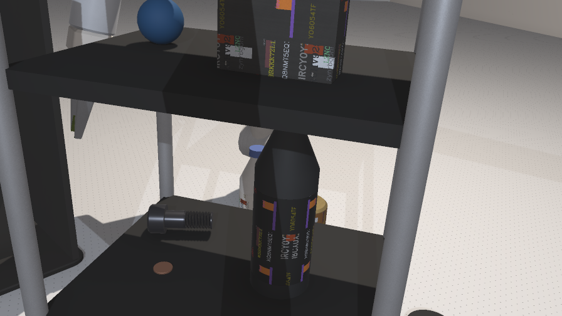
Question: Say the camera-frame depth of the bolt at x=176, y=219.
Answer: That's 518 mm.

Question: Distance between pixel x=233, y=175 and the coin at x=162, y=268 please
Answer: That's roughly 711 mm.

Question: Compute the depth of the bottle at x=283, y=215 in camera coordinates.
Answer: 407 mm, roughly.

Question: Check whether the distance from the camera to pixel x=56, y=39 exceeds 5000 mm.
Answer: nope

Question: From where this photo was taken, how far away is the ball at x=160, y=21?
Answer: The camera is 406 mm from the ball at x=160, y=21.

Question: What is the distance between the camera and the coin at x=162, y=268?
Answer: 470 mm.

